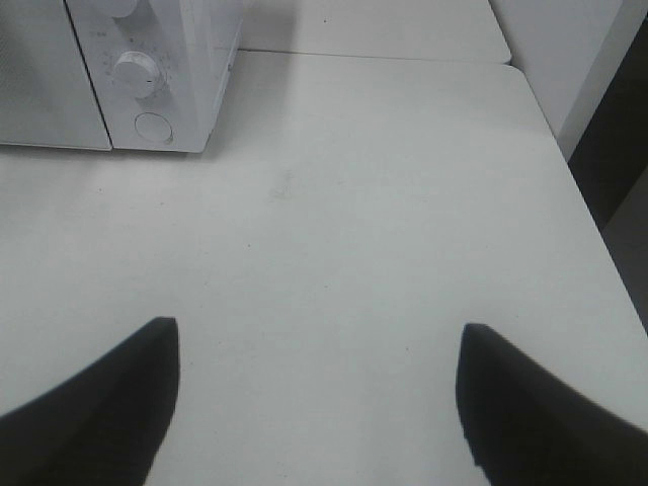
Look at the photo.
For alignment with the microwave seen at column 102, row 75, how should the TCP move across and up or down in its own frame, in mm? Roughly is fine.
193 mm to the left and 33 mm up.
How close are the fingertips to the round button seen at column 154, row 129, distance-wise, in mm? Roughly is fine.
437 mm, roughly.
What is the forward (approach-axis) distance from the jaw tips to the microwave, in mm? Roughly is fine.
Close to 384 mm.
